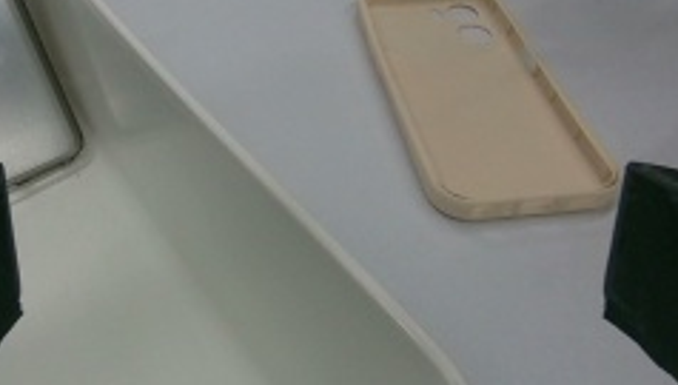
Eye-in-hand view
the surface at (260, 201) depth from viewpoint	0.145 m
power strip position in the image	not found
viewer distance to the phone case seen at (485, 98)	0.314 m
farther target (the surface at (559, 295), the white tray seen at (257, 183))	the surface at (559, 295)
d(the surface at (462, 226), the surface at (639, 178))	0.171 m
